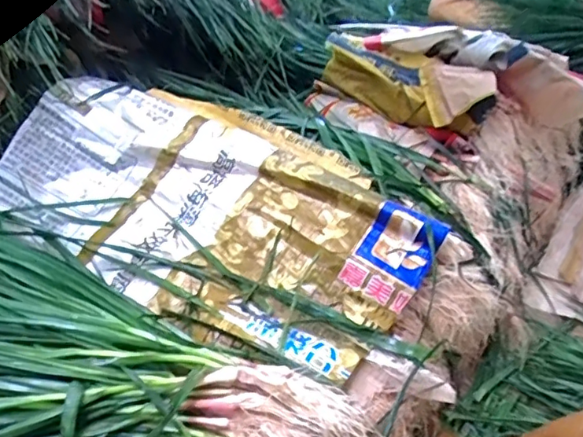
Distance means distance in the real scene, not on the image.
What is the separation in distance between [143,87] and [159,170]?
9.23 inches

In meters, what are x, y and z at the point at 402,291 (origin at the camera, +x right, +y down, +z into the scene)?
(0.145, 0.096, 0.707)

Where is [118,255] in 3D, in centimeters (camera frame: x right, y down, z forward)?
(-22.4, 4.8, 71.5)

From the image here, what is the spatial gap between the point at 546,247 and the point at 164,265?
965 mm

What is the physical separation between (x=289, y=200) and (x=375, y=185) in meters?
0.14

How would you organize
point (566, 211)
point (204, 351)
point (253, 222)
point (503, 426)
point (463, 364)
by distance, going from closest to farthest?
point (204, 351) → point (253, 222) → point (503, 426) → point (463, 364) → point (566, 211)

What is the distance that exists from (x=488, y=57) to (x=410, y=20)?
977mm

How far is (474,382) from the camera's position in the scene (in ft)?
3.10

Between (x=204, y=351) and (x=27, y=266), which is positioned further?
(x=27, y=266)

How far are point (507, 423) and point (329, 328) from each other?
389 millimetres

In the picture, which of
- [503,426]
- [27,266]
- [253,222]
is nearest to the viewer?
[27,266]

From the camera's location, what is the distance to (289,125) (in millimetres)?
869

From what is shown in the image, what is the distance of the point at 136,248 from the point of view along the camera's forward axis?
28.32 inches

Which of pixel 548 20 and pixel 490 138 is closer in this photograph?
pixel 490 138

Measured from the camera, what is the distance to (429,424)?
0.73 m

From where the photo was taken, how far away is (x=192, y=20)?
3.019 ft

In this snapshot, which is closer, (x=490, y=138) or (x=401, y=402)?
(x=401, y=402)

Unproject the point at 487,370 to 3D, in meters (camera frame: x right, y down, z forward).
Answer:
(0.352, 0.274, 0.963)

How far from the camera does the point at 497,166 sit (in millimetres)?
968

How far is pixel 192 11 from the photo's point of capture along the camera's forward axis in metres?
0.91

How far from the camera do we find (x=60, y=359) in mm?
572

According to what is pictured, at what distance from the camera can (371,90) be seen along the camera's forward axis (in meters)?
1.06

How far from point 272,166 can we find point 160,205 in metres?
0.17
